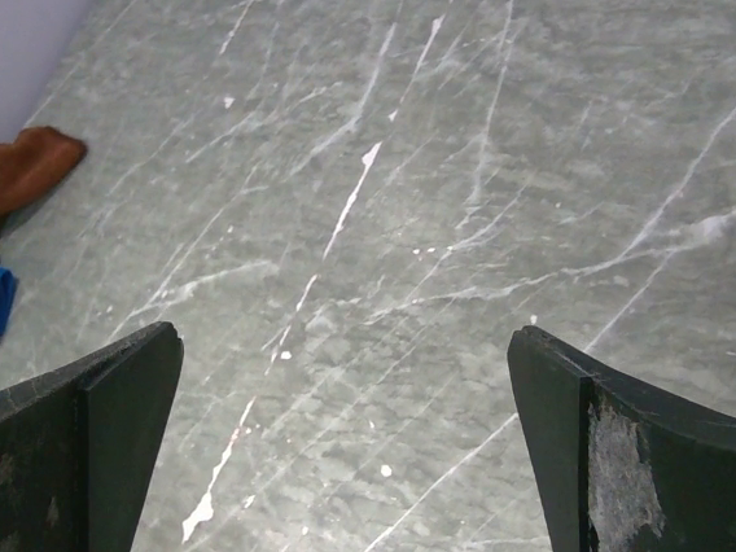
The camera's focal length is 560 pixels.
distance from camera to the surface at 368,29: 0.474m.
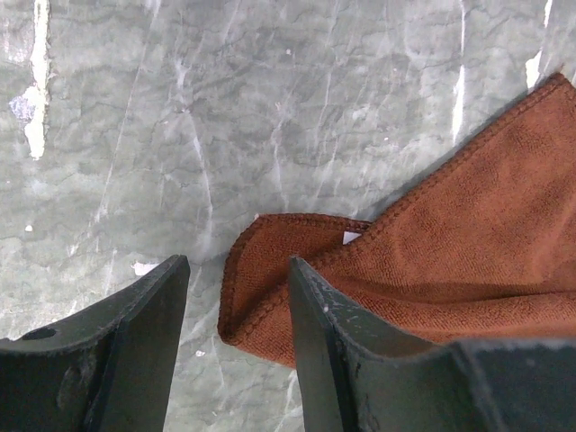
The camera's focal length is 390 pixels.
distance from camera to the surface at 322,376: 0.082m.
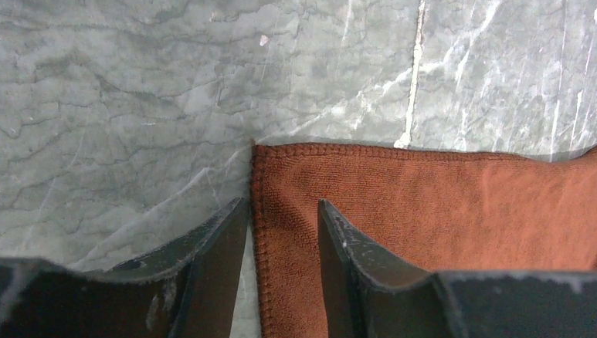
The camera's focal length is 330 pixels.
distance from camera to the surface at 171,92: 0.129m.
